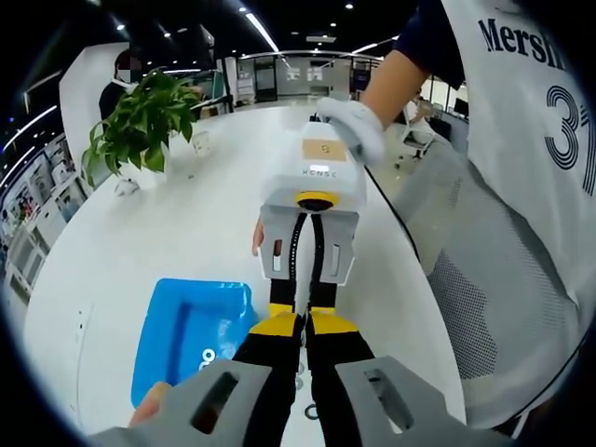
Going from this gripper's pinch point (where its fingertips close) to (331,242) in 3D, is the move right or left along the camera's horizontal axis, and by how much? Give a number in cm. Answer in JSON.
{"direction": "right", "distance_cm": 2.2}

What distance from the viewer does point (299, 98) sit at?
5.287 meters

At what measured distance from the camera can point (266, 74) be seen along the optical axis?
473.2 centimetres

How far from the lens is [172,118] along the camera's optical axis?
0.362 metres

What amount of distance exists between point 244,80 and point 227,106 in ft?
16.215

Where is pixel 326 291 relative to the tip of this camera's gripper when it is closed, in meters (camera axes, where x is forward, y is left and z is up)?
(0.045, -0.018, 0.001)

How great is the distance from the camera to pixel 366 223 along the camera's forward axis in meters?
0.330

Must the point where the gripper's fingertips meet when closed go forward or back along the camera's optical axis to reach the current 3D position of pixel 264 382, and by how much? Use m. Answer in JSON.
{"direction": "back", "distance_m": 0.070}

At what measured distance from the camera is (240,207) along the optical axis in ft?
1.230

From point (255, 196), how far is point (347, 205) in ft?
0.993

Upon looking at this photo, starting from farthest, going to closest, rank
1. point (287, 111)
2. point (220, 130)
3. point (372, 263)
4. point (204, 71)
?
point (204, 71)
point (287, 111)
point (220, 130)
point (372, 263)

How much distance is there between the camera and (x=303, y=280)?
0.821 feet

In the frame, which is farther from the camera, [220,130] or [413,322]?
[220,130]

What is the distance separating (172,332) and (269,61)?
669.2 cm

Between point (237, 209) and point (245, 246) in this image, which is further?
point (237, 209)

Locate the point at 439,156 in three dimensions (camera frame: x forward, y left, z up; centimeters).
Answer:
(26.5, -23.9, 11.6)

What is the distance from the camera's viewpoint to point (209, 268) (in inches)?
10.40

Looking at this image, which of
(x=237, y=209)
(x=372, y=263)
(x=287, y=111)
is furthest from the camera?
(x=287, y=111)

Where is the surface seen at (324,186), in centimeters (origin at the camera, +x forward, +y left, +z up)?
(10.9, -1.3, 2.1)

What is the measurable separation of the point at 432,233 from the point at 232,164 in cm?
53.3

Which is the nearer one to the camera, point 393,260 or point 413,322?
point 413,322

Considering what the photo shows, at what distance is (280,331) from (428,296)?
0.758 feet

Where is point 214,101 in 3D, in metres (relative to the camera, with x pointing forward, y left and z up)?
(1.268, 0.710, 0.997)

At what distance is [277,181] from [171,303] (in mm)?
213

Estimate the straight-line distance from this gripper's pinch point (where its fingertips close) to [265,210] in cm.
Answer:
9.5

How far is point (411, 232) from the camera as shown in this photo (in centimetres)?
32.7

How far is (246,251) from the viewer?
0.290 m
